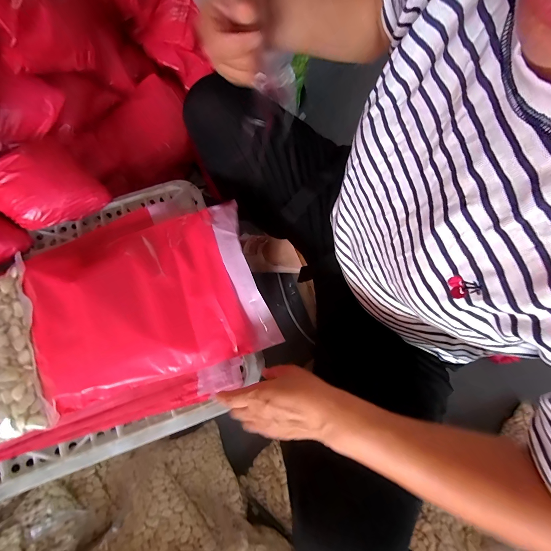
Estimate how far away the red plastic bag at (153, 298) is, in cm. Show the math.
Edge pixels: (33, 346), (248, 265)
Actual size: about 32.7 cm
Size in the image = sqrt((248 - 33)^2 + (346 - 265)^2) = 230 px
Focal length: about 280 px
Distance from the camera = focal length * actual size / size in the image = 280 * 32.7 / 230 = 39.8 cm
